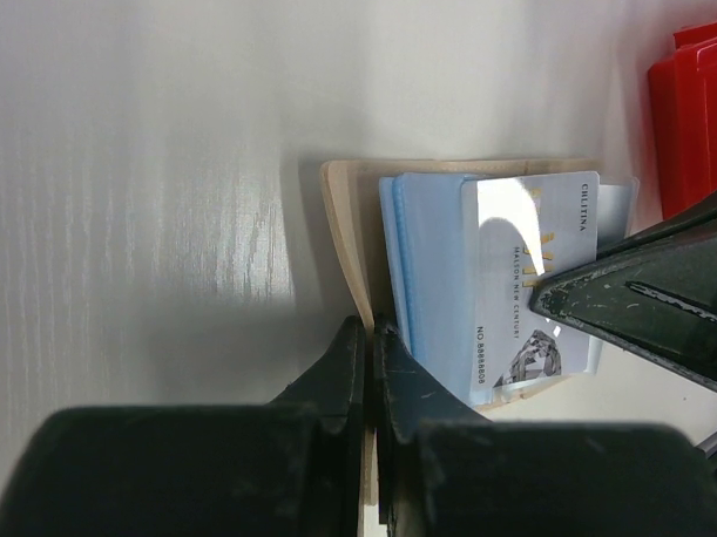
Camera distance of the surface at (59, 108)? Give it in centimeters.
9.9
Does the surface at (631, 106) appear closer to the camera than the surface at (553, 143) in this picture? (yes/no)
No
Depth to the surface at (539, 273), please. Give it in centimeters.
17.4
